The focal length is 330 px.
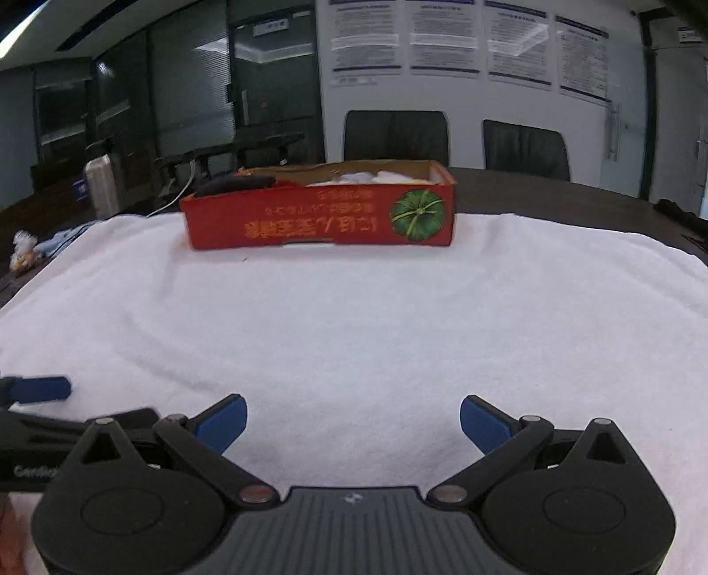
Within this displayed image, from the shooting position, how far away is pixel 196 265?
0.346m

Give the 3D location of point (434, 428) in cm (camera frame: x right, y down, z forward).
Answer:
(4.0, 5.6, 15.9)

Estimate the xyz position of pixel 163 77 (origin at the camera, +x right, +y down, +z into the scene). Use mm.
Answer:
(-2141, -2682, 2404)

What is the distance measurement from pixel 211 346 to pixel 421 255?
0.221m

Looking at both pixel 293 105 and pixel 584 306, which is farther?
pixel 293 105

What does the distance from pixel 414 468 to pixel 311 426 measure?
0.057m

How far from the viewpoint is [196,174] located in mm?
679

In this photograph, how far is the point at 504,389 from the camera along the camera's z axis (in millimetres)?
177

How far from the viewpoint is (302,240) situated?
0.366m

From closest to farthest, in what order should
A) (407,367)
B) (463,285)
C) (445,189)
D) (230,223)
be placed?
(407,367) < (463,285) < (445,189) < (230,223)

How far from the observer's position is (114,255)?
16.38 inches

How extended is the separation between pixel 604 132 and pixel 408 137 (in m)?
2.367

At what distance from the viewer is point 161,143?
2876 millimetres

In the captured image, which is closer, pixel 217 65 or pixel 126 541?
pixel 126 541

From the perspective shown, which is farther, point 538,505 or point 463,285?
point 463,285

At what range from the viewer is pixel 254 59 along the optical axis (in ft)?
7.580

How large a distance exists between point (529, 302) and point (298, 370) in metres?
0.195

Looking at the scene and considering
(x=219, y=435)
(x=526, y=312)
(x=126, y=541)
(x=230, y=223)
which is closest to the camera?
(x=126, y=541)

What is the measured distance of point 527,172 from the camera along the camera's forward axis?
4.454 feet

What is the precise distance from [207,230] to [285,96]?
2969 millimetres

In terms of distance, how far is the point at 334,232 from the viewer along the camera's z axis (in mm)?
356

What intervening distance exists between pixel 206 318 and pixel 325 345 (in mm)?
110

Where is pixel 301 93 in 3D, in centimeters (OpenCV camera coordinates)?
(-51.3, -209.3, 248.4)
